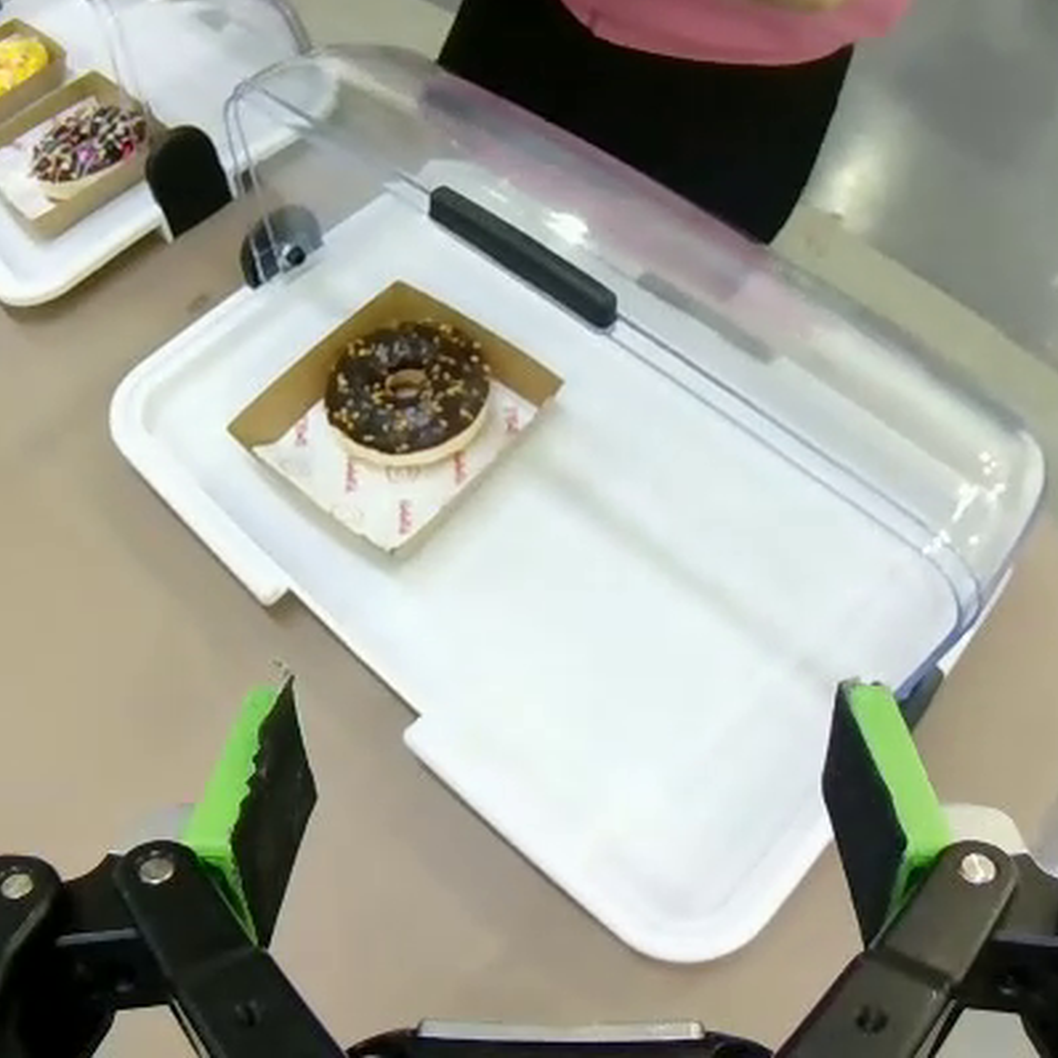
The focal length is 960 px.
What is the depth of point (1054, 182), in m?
2.068
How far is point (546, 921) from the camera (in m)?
0.405
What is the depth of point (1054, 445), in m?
1.649
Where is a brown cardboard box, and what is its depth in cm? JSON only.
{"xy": [128, 168], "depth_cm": 64.8}
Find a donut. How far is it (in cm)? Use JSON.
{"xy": [413, 381], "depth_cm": 53.6}
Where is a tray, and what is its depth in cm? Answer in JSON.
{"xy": [618, 665], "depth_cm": 46.8}
